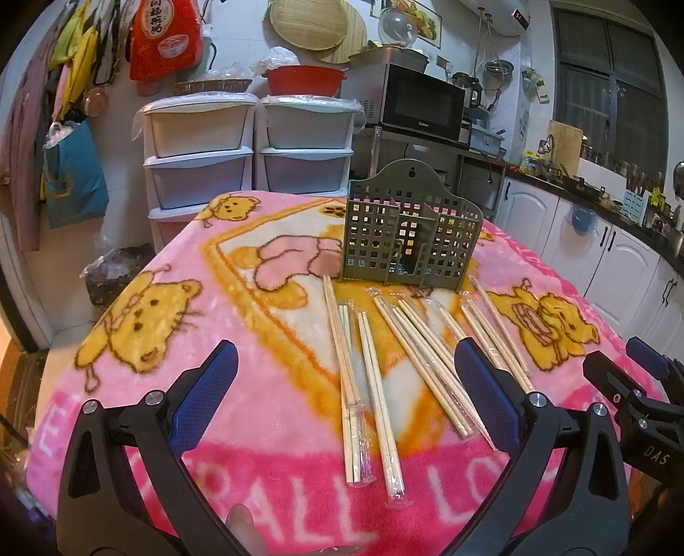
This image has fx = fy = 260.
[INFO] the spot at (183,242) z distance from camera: 41 cm
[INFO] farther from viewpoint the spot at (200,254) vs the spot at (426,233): The spot at (200,254)
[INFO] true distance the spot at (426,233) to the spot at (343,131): 68 cm
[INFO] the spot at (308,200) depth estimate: 68 cm
